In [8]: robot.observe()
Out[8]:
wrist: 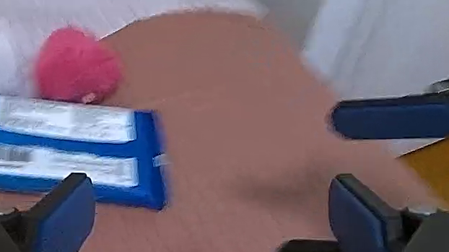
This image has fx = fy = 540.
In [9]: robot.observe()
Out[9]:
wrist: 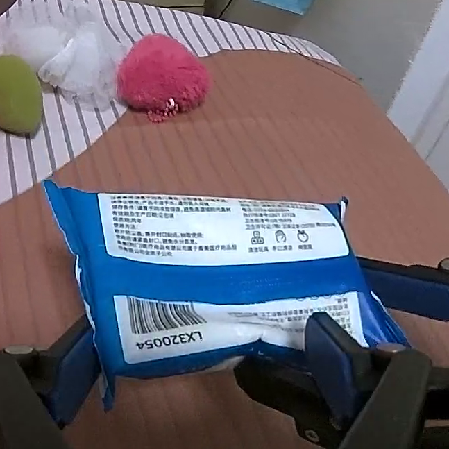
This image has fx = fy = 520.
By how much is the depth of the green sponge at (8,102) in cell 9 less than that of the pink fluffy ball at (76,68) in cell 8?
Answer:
6.5 cm
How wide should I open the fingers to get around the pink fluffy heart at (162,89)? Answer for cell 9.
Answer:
~6.1 cm
